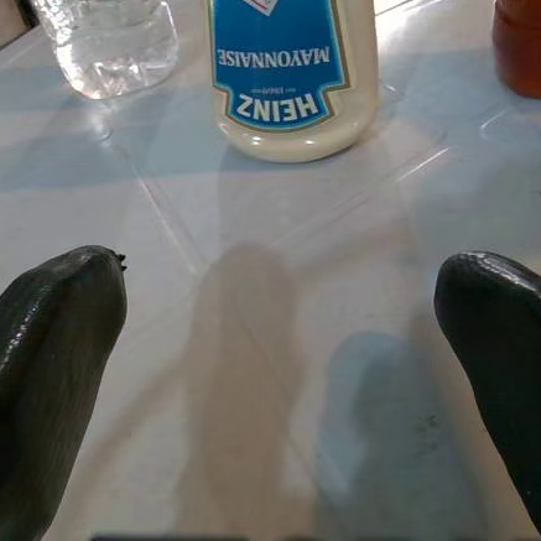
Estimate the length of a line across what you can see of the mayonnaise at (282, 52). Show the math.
Actual size ≈ 5.2 cm
Edge pixels: (211, 58), (375, 46)
Apparent size = √((375 − 211)² + (58 − 46)²) = 164 px
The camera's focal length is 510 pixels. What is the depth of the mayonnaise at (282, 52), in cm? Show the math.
Depth = focal length × actual size ÷ apparent size = 510 × 5.2 ÷ 164 = 16.2 cm
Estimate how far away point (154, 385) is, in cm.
12.5
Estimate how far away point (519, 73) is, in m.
0.186
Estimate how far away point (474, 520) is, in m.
0.093
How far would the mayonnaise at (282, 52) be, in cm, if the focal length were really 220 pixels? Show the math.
Depth = focal length × actual size ÷ apparent size = 220 × 5.2 ÷ 164 = 7.0 cm
